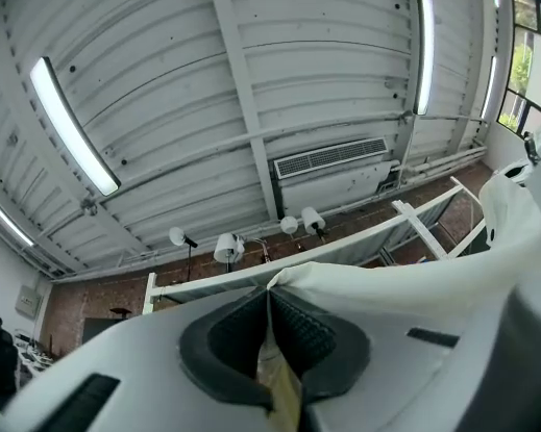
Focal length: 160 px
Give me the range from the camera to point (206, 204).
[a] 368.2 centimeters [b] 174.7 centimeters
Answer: b
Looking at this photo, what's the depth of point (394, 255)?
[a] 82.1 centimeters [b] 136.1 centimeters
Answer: b
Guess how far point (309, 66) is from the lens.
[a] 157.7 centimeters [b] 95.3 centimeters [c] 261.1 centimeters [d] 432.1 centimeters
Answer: b
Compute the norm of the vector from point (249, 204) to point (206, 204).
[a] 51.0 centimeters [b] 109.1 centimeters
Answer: a
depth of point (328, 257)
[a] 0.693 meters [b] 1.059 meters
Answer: b
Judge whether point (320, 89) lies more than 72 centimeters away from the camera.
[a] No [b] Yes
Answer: b
